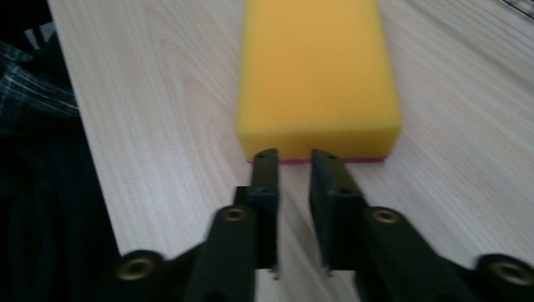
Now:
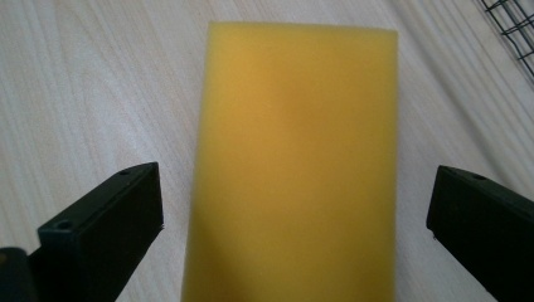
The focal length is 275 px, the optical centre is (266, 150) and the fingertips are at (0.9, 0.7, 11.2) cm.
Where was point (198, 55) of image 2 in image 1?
[237, 20]
